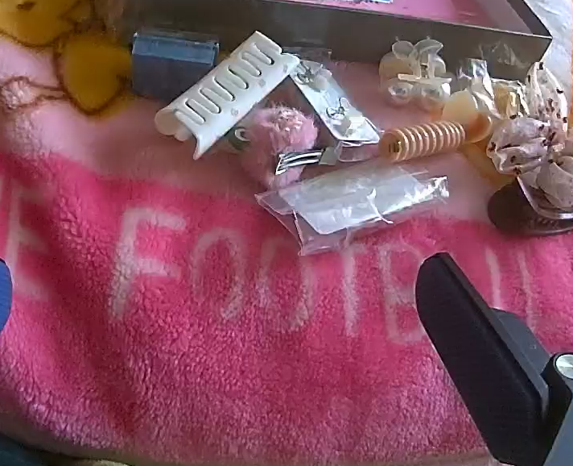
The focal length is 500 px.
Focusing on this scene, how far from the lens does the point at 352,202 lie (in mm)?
227

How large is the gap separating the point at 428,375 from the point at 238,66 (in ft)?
0.57

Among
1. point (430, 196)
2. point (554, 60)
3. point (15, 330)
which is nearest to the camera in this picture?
point (15, 330)

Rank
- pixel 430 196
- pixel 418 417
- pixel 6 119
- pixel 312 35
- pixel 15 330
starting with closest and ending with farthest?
pixel 15 330
pixel 6 119
pixel 418 417
pixel 430 196
pixel 312 35

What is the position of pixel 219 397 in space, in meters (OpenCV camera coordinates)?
(-0.026, 0.070, 0.199)

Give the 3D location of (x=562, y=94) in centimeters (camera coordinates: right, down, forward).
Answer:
(18.8, -8.0, 28.7)

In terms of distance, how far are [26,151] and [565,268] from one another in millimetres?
293

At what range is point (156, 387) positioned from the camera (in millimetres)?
193

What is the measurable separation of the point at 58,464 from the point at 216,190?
147 mm

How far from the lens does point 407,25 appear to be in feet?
0.88

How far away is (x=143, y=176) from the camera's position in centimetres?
22.0

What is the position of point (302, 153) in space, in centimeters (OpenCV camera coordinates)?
(0.7, -3.7, 23.0)

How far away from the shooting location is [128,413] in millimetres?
192

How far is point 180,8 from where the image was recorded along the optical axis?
0.24m

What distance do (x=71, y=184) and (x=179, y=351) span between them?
8.6cm

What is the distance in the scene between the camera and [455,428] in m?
0.23

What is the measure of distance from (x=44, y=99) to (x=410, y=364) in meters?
0.21

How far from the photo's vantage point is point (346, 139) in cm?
24.1

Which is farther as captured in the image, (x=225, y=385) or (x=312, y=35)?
(x=312, y=35)

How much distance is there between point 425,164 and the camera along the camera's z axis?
26.9 cm

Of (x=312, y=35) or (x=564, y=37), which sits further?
(x=564, y=37)

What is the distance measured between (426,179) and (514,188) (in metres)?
0.07

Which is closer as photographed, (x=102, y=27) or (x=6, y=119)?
(x=6, y=119)
